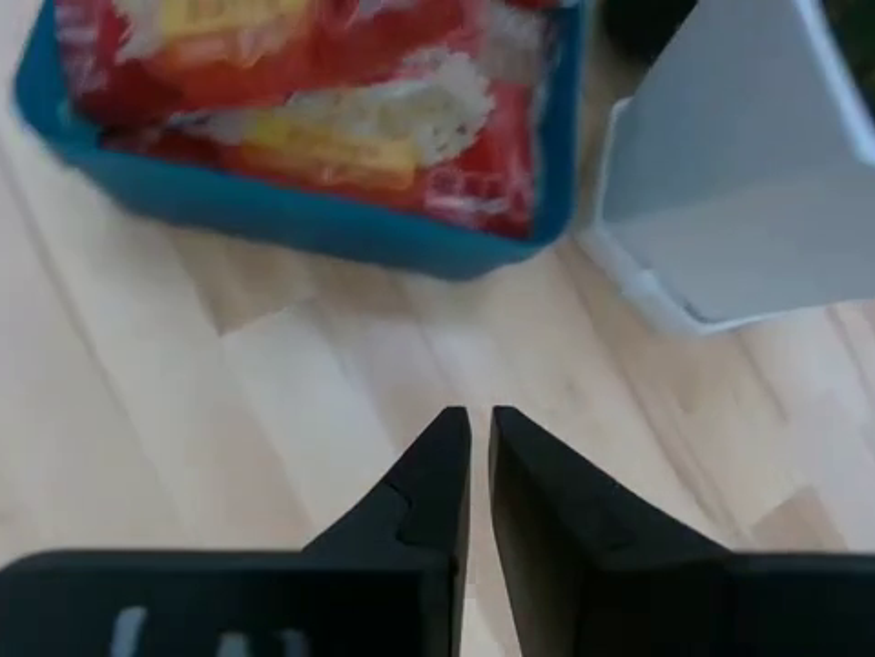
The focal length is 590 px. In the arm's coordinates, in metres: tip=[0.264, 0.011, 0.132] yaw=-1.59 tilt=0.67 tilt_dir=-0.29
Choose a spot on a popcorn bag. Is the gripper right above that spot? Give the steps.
Popcorn bag: pixel (164, 57)
Spot straight below the gripper: (382, 470)
Error right in the picture: about -0.083 m
Error up in the picture: about 0.123 m
Picture right, in the arm's axes = (cos(yaw), sin(yaw)) = (cos(-1.59), sin(-1.59)) = (-0.019, -1.000)
Picture up, in the arm's axes = (-sin(yaw), cos(yaw)) = (1.000, -0.019)
Move = error right * picture right + error up * picture up = -0.083 * (-0.019, -1.000) + 0.123 * (1.000, -0.019) = (0.125, 0.081) m
Target = tip + move = (0.264, 0.011) + (0.125, 0.081) = (0.389, 0.092) m
Distance to move = sqrt(0.125^2 + 0.081^2) = 0.149 m
Lined up (within 0.02 m)? 0.149 >= 0.02, so no
